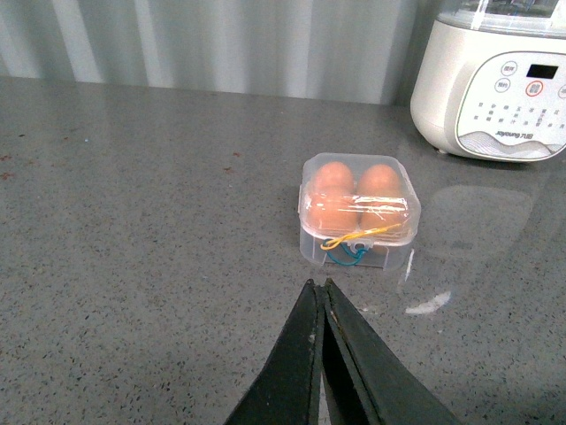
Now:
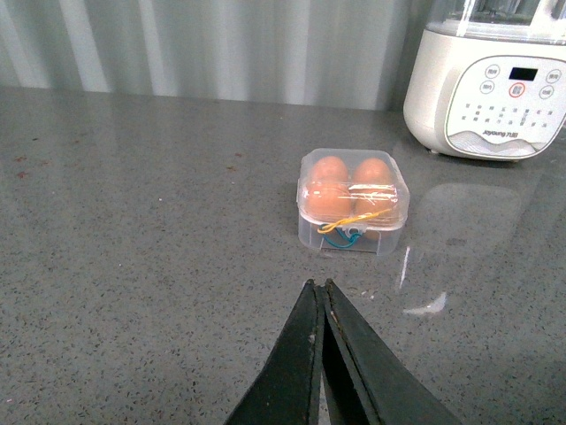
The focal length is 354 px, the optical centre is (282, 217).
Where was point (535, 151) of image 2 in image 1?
[550, 154]
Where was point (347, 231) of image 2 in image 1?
[352, 246]
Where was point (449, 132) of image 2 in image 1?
[460, 132]
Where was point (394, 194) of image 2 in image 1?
[405, 207]
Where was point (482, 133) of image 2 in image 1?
[495, 134]
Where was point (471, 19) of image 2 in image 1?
[487, 10]
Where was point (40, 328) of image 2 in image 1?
[17, 357]
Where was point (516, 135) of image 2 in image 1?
[530, 136]
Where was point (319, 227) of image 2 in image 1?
[323, 243]
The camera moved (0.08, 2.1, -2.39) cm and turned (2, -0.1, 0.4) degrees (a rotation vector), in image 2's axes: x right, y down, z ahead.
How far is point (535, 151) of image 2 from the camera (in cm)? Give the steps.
In image 1: (550, 154)
Lens distortion: small
With the camera's turn undone = (550, 154) rotated by (-2, 0.1, -0.4) degrees = (549, 165)
Parallax in x = 549 - 535 = 14 px
Pixels from centre = 549 - 282 = 267 px
Depth = (focal length * move right - pixels from centre * move ahead) / parallax = (354 * 0.08 - 267 * (-2.39)) / 14 = (28.32 - (-638.13)) / 14 = 666.45 / 14 = 47.6 cm
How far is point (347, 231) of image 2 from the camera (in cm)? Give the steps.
In image 1: (352, 246)
Lens distortion: small
With the camera's turn undone = (352, 246) rotated by (-2, 0.1, -0.4) degrees = (353, 258)
Parallax in y = 258 - 231 = 27 px
Pixels from centre = 258 - 217 = 41 px
Depth = (focal length * move down - pixels from centre * move ahead) / parallax = (354 * 2.1 - 41 * (-2.39)) / 27 = (743.4 - (-97.99)) / 27 = 841.39 / 27 = 31.2 cm
